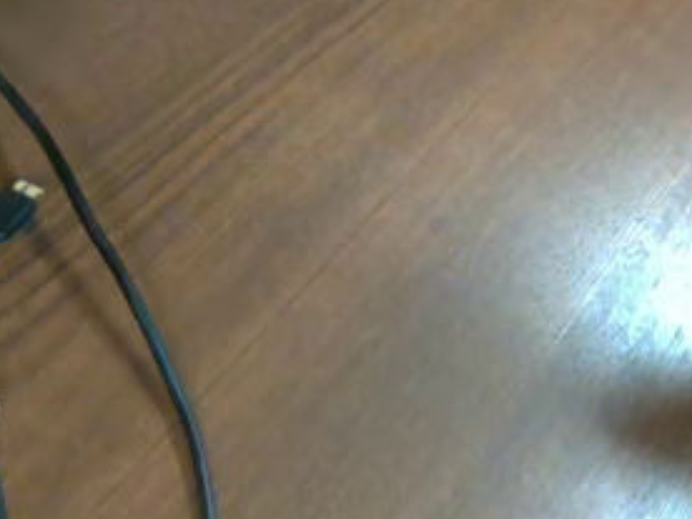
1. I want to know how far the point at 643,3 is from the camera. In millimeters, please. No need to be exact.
464mm
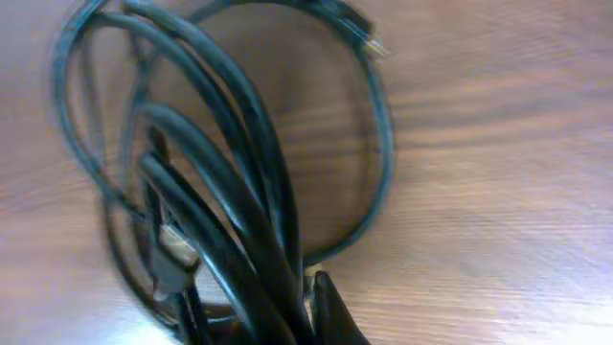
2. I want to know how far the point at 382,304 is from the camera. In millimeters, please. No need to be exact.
147mm
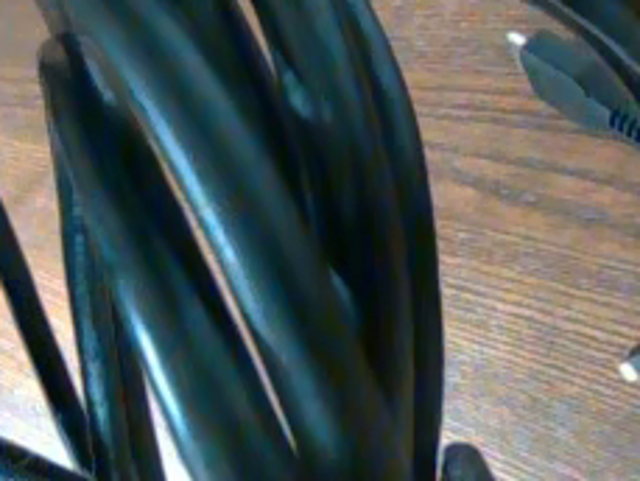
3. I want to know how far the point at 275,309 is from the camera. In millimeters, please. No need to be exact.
73mm
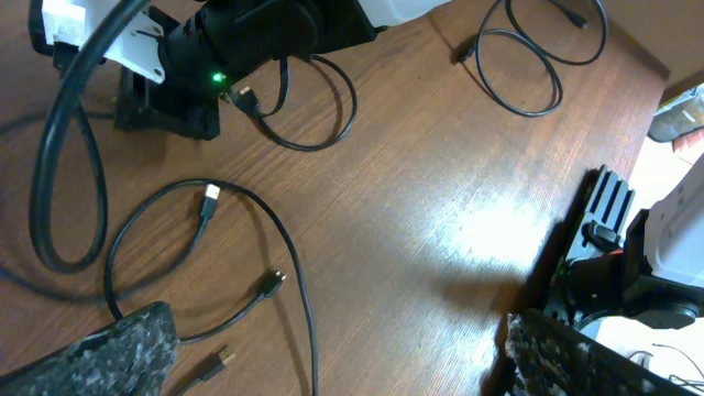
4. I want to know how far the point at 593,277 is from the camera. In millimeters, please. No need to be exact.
369mm
